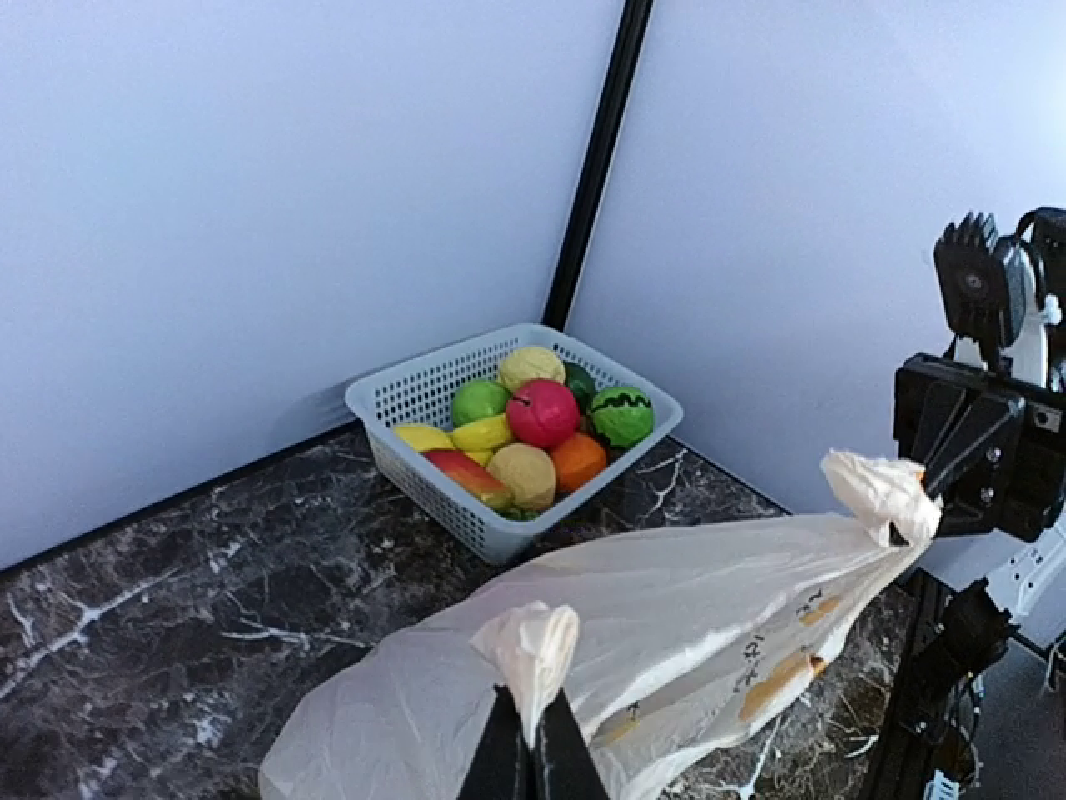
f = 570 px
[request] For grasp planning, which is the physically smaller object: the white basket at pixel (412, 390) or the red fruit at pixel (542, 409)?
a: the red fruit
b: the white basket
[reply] a
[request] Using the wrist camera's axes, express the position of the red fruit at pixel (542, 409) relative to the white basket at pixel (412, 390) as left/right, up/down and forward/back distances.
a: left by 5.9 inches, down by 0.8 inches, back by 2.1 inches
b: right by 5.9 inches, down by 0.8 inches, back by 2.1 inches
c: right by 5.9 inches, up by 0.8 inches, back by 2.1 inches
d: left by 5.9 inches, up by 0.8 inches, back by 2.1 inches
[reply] b
